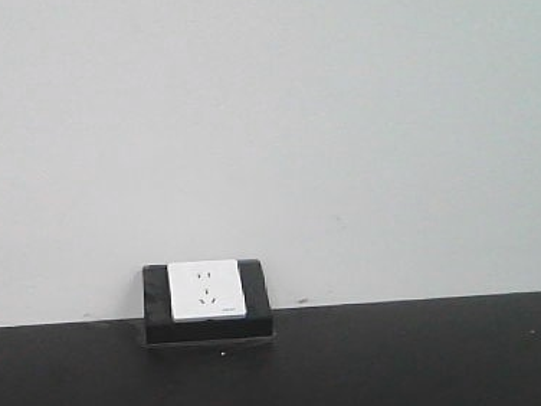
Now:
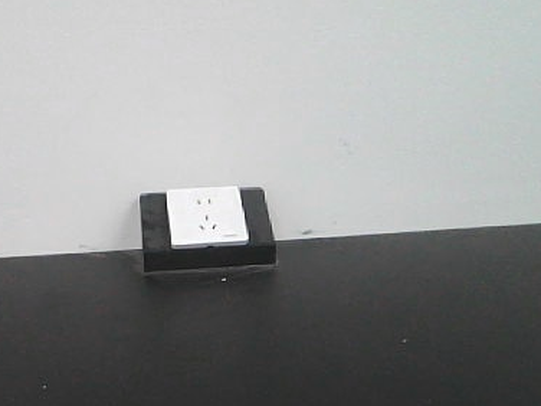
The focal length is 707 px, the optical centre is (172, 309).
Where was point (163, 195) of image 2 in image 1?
[164, 267]
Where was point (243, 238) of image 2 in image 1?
[242, 311]
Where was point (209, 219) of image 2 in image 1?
[208, 293]
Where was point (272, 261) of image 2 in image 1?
[270, 333]
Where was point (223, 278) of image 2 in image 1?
[223, 352]
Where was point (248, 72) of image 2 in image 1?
[245, 153]
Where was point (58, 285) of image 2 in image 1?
[64, 358]
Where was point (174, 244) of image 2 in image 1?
[175, 317]
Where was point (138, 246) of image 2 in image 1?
[141, 316]
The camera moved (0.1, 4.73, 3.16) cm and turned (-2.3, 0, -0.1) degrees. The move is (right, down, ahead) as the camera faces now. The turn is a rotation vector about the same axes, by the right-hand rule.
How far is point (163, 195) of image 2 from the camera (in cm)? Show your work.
Same point in image 1: (164, 267)
Lens distortion: small
With the camera's turn undone = (164, 267) rotated by (2.3, 0, 0.1) degrees = (164, 238)
Disparity in y = 238 - 195 = 43 px
Pixels from centre = 238 - 309 = -71 px
Depth = (focal length * move down - pixels from centre * move ahead) / disparity = (707 * 4.73 - (-71) * 3.16) / 43 = (3344.11 - (-224.36)) / 43 = 3568.47 / 43 = 83.0 cm
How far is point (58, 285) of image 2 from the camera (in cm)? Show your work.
Same point in image 1: (64, 358)
Lens distortion: small
With the camera's turn undone = (64, 358) rotated by (2.3, 0, 0.1) degrees = (64, 329)
Disparity in y = 329 - 285 = 44 px
Pixels from centre = 329 - 309 = 20 px
Depth = (focal length * move down - pixels from centre * move ahead) / disparity = (707 * 4.73 - 20 * 3.16) / 44 = (3344.11 - 63.2) / 44 = 3280.91 / 44 = 74.6 cm
